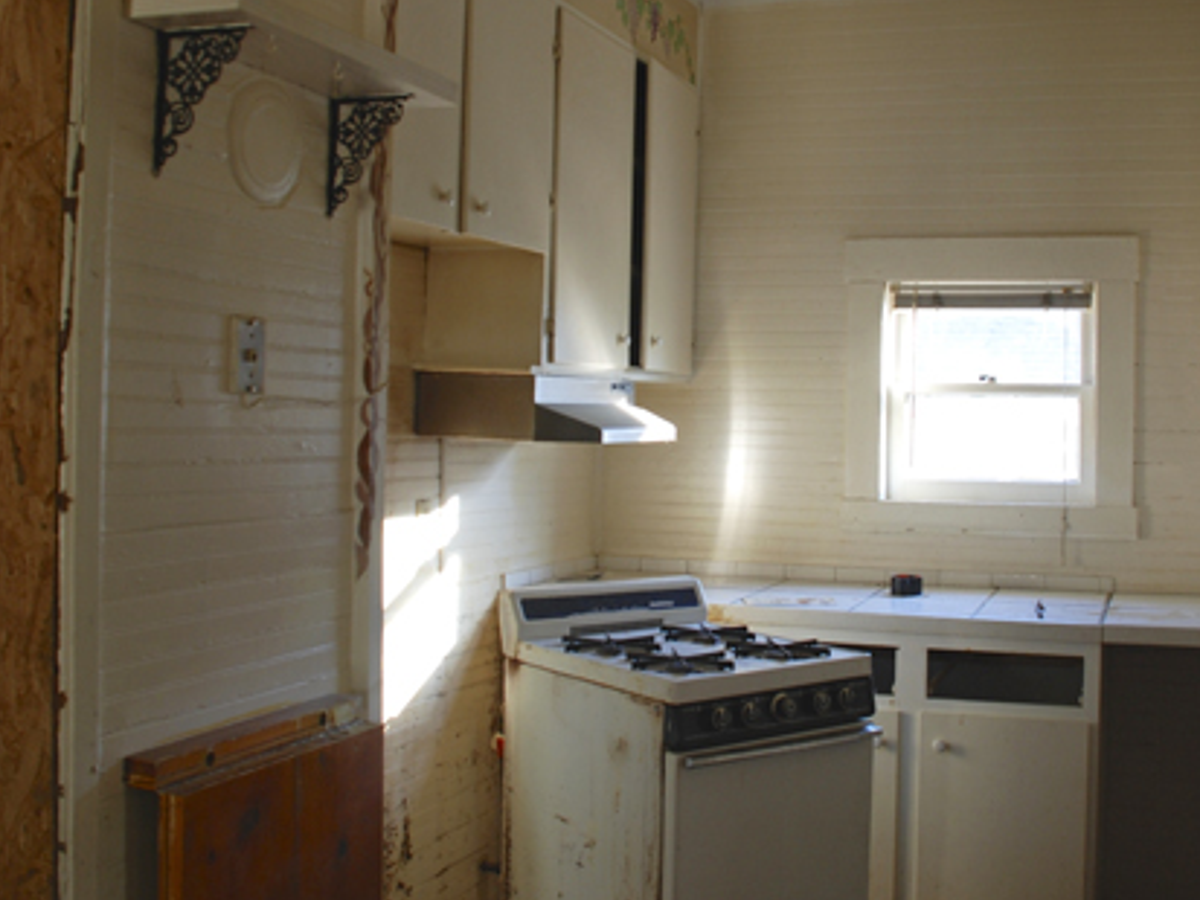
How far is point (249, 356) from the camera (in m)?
2.14
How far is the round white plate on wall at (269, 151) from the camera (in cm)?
219.3
